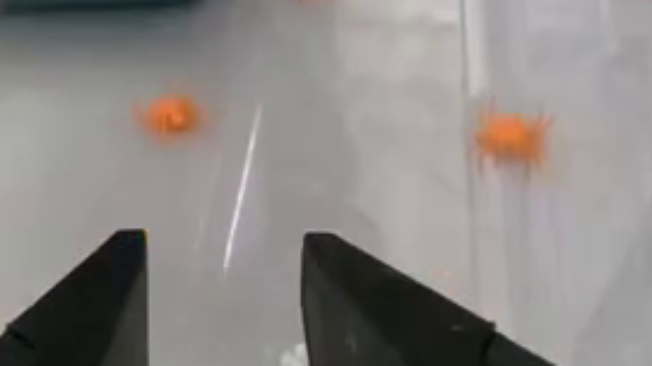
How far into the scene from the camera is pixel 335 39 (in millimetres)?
334

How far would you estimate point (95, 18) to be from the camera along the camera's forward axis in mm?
340

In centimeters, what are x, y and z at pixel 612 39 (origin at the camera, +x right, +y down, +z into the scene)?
(11.1, -5.8, 33.7)

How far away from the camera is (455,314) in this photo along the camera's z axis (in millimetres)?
85

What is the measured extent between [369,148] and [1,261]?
0.451 feet

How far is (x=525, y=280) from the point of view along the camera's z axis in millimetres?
260

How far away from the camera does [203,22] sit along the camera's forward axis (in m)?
0.340

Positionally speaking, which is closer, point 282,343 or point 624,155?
point 282,343

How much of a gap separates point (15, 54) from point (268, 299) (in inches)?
6.57

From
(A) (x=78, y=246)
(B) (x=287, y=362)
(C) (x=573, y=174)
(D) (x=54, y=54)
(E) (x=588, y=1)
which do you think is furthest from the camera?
(E) (x=588, y=1)

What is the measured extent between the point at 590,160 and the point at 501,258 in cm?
5.6

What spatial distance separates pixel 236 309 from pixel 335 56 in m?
0.126

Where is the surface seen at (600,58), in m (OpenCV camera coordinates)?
(0.104, -0.049, 0.330)

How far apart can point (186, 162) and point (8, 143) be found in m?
0.072

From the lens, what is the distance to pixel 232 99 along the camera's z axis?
1.011 feet

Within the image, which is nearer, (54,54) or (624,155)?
(624,155)

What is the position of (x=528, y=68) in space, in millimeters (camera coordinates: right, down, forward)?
(77, -45, 325)

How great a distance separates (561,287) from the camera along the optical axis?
0.851 ft

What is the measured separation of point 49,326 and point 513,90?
267mm

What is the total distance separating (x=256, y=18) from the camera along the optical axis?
1.123 ft

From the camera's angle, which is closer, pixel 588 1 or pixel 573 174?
pixel 573 174

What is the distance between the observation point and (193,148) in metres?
0.291

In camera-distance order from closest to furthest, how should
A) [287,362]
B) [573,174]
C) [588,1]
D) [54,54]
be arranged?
[287,362] < [573,174] < [54,54] < [588,1]
